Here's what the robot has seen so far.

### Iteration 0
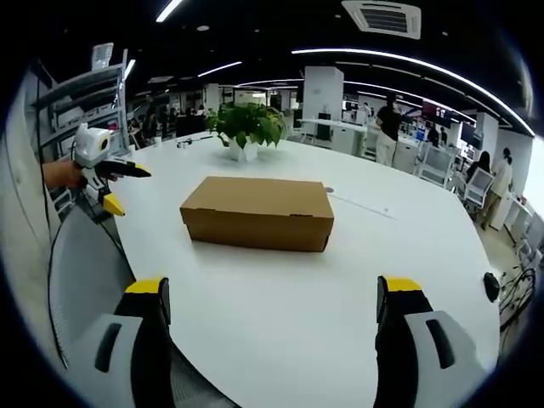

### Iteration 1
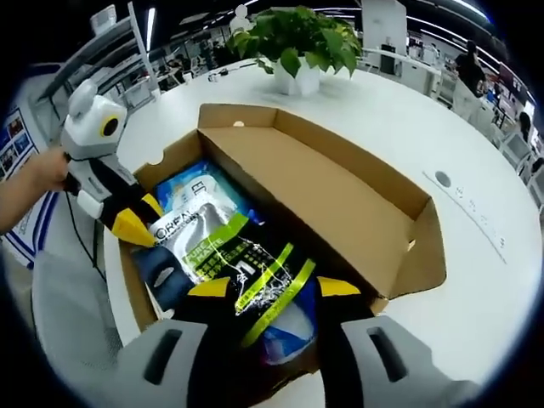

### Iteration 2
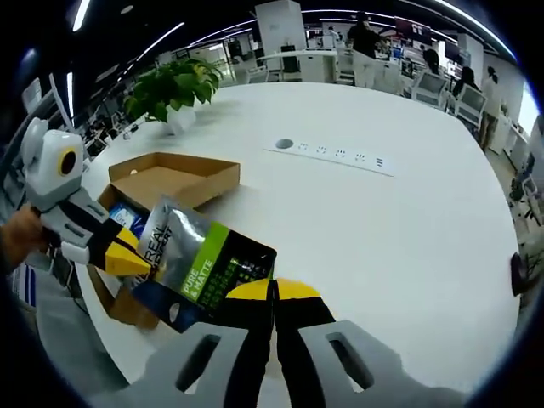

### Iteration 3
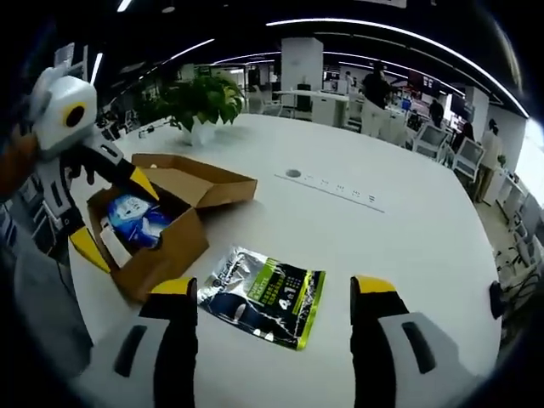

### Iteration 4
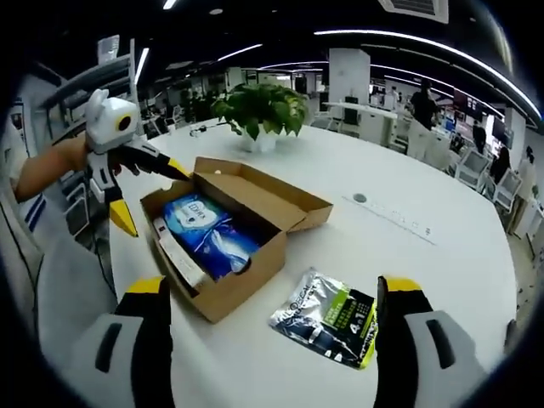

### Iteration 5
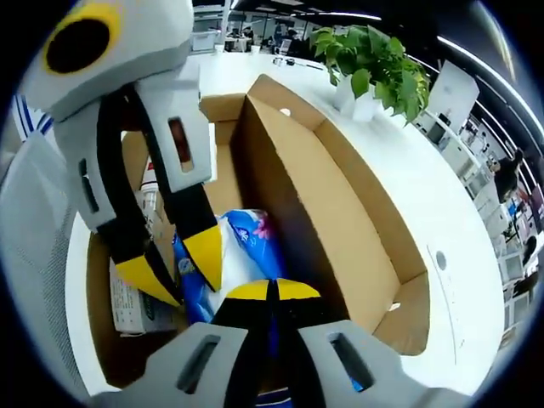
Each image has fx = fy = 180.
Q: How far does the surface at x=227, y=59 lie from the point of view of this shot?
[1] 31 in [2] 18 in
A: [1]
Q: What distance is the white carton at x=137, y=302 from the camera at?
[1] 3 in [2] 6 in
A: [1]
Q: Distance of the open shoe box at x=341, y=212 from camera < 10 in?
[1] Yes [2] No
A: [1]
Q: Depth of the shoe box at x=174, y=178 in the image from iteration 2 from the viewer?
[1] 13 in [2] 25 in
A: [1]
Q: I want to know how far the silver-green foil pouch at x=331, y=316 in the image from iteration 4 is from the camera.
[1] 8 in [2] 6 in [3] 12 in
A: [1]
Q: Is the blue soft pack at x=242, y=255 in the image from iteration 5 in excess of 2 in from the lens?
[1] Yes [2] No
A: [1]
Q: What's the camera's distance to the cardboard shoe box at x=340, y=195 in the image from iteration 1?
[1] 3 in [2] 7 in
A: [2]
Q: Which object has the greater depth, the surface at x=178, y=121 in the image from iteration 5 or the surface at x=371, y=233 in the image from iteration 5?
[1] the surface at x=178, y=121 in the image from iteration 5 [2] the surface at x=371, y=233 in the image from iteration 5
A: [2]
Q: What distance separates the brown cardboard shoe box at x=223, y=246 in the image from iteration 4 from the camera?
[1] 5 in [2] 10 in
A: [2]
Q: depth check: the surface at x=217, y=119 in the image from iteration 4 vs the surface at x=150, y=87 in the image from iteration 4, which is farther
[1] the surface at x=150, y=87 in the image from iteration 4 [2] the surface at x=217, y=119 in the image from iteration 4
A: [1]
